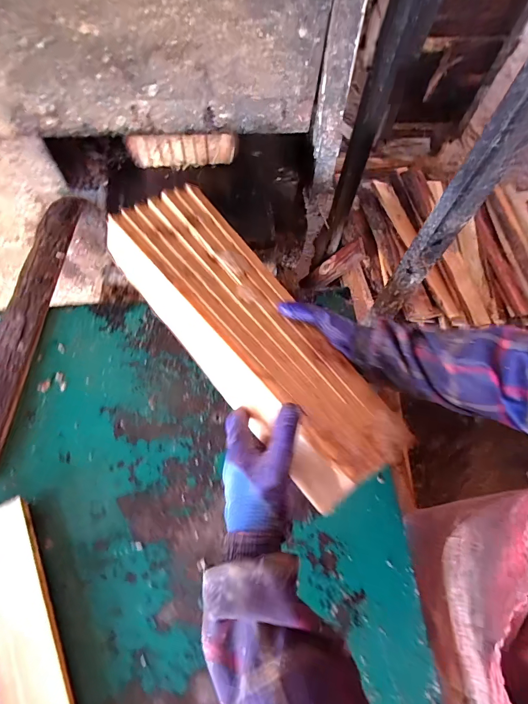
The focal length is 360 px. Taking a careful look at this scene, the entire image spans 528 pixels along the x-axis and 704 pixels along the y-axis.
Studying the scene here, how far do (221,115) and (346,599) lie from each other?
2.369 ft

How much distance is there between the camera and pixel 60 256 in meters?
0.631

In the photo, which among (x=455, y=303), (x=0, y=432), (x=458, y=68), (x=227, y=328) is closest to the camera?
(x=227, y=328)

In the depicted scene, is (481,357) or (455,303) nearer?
(481,357)

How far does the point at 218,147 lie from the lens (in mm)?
674

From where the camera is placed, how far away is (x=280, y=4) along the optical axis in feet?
1.531

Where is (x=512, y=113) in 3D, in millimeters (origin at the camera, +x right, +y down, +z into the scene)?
(289, -278, 424)

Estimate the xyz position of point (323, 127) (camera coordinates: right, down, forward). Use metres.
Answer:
(0.100, -0.380, 0.617)

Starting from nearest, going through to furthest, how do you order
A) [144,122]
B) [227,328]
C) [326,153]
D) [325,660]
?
[325,660]
[227,328]
[144,122]
[326,153]

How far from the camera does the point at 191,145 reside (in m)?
0.666

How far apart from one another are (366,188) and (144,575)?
116.4 cm

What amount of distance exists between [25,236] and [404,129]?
182.6 centimetres

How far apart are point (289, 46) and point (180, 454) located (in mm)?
591

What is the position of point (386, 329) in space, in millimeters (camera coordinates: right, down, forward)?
(151, -28, 448)

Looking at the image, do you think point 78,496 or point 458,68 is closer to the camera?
point 78,496

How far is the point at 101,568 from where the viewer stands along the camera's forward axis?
0.448m

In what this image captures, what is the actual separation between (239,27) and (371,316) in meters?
0.620

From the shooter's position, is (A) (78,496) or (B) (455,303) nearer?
(A) (78,496)

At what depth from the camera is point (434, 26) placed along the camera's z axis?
145.2cm

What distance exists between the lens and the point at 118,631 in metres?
0.422

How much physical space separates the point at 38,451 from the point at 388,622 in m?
0.501

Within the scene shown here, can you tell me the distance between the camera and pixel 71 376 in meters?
0.548

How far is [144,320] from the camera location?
1.948 feet
